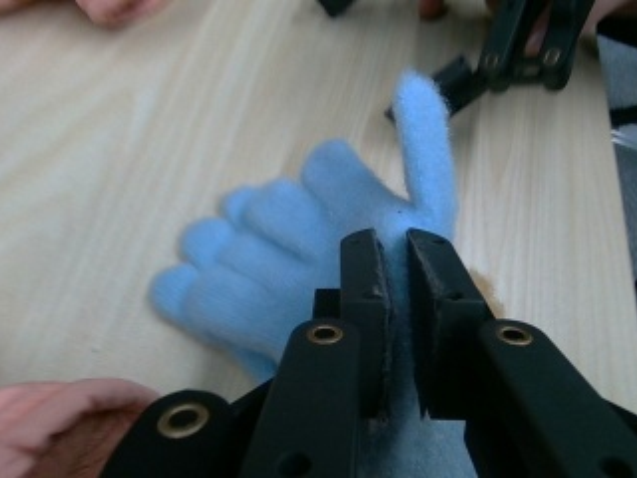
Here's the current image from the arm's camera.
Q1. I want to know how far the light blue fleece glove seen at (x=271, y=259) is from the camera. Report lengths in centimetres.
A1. Depth: 15.7cm.

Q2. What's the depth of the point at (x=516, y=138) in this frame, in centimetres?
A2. The depth is 21.4cm.

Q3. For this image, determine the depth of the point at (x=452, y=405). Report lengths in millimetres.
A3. Looks like 79mm.

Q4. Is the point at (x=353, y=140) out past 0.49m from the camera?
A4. No.

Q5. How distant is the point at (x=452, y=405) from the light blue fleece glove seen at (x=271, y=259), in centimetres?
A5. That's roughly 9.2cm.

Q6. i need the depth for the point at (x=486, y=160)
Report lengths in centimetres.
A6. The point at (x=486, y=160) sits about 20.4cm away.

